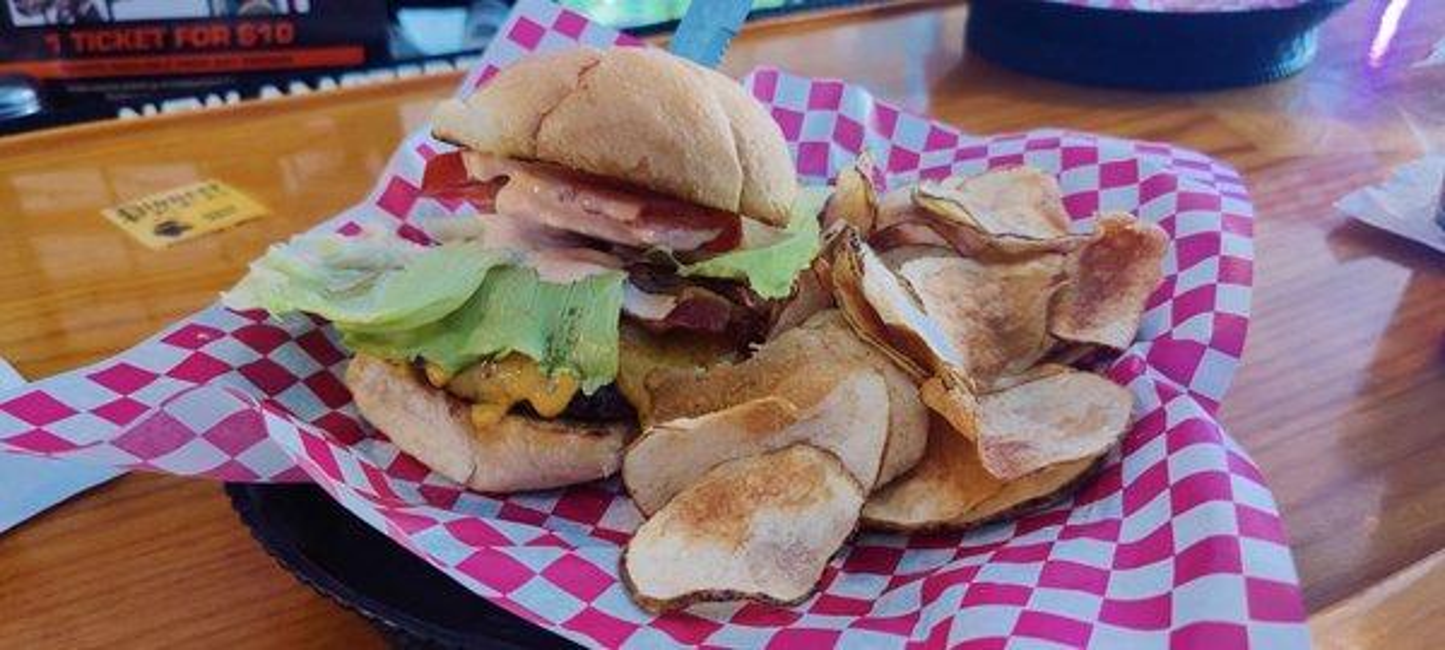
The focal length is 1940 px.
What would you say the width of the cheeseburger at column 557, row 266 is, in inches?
4.5
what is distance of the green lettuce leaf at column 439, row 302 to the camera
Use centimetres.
59.6
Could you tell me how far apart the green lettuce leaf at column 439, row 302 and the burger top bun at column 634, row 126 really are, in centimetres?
8.1
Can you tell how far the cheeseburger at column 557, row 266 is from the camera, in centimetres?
61.1
